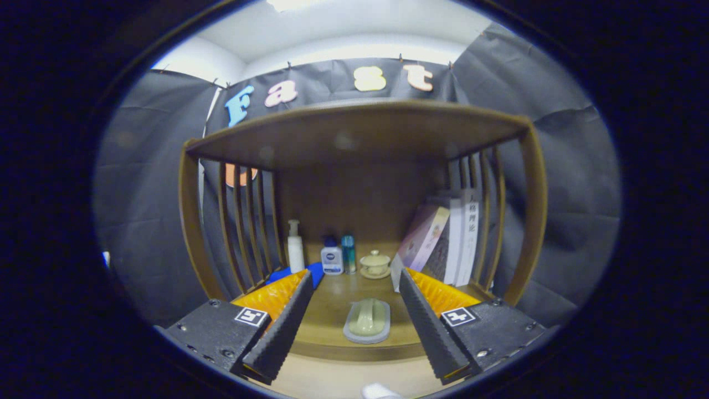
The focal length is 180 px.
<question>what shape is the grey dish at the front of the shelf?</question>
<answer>rounded rectangle</answer>
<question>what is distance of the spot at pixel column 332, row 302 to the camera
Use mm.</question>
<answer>329</answer>
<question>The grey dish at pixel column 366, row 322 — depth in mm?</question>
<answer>209</answer>
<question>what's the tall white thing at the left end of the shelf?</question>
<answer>It's a white pump bottle.</answer>
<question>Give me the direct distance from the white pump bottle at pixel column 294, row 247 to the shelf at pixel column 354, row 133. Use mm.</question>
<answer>380</answer>
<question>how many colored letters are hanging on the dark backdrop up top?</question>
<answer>There are four letters.</answer>
